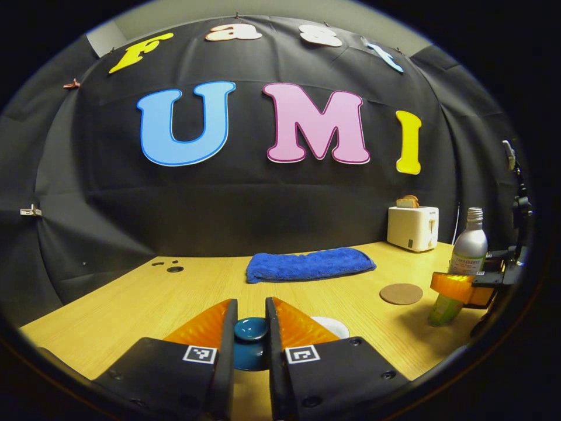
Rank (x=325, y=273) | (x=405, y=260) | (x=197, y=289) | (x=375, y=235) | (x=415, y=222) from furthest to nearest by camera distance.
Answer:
(x=375, y=235) → (x=415, y=222) → (x=405, y=260) → (x=325, y=273) → (x=197, y=289)

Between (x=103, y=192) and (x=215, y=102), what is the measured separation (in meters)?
0.53

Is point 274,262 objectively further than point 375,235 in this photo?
No

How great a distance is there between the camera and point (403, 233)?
2.002ft

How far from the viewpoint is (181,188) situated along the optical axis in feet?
1.75

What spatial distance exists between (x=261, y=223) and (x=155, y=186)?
378mm

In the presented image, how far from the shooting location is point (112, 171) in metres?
0.44

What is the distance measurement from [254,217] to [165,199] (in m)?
0.30

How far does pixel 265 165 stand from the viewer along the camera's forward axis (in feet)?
1.88

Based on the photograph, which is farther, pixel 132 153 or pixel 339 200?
pixel 339 200

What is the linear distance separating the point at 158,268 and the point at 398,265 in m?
0.76

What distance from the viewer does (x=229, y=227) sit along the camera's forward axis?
23.65 inches

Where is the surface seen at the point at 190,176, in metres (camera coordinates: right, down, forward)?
(-0.276, -0.123, 0.530)

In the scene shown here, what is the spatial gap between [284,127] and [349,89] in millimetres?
365

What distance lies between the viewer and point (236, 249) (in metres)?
0.62

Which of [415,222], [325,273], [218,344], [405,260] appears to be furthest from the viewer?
[415,222]

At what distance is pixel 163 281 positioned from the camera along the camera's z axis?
15.91 inches

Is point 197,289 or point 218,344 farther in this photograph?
point 197,289

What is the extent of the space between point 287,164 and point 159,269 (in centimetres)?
56.7

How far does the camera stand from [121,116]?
39.3 centimetres

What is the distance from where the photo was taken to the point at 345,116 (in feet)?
1.90

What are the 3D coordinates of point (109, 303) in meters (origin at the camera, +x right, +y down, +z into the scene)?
(-0.343, 0.221, 0.217)

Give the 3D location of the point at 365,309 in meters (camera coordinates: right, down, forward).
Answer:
(0.162, 0.198, 0.273)
